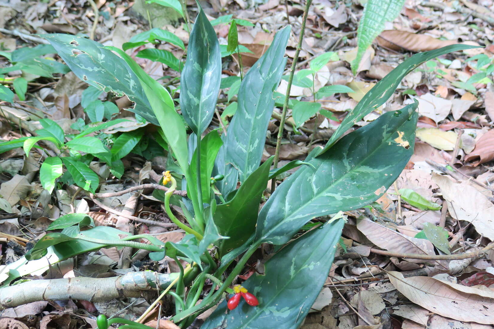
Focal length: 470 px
what length is the variegated green leaf near (253, 115)
I need it in centimeters. A rough figure will do. Spell it out. -> Twenty-one centimetres.
Camera-to-thin stick near (446, 257) range? I need it in centimeters. A rough figure will do. Spell it out. -> Fifty-eight centimetres.
